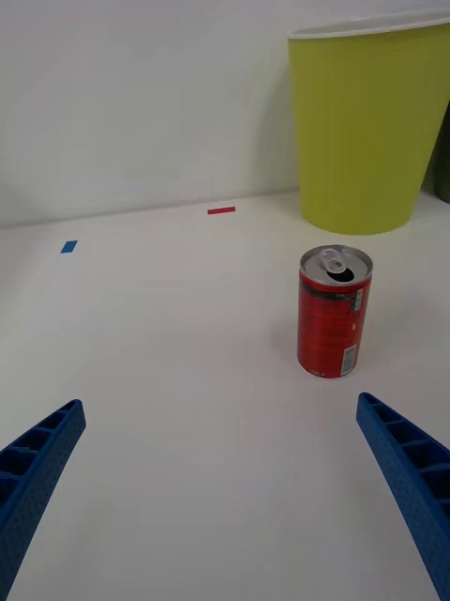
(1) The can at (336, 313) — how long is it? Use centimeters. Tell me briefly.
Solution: Roughly 10.9 cm.
